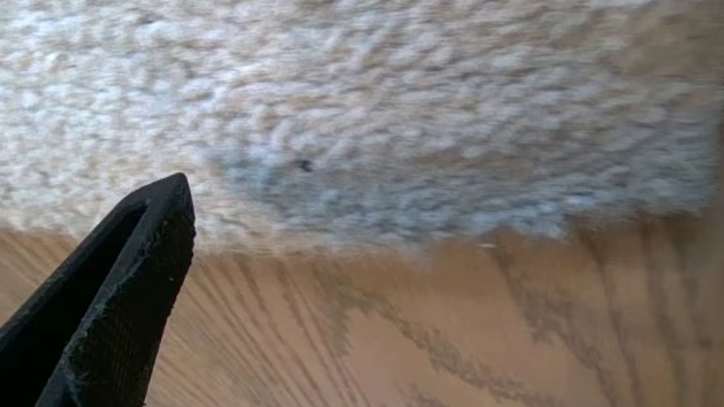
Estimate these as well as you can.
> Is distance camera to pixel x=378, y=73 smaller than 70 millimetres?
No.
> How far does the camera sit from pixel x=446, y=90? Report lengths in millimetres. Leave out the unit.
125
> How much distance separates the camera from pixel x=184, y=45? Report lengths in millimetres. Leave out the unit.
128
> I'd like the distance from the camera to pixel x=507, y=44. Report lengths in millimetres. Leave out the unit.
117
> Is pixel x=427, y=83 or pixel x=130, y=144 the nearer one?
pixel x=427, y=83
> For this image, determine the depth of pixel x=389, y=46. Report lengths in millimetres. Leave out the unit.
119
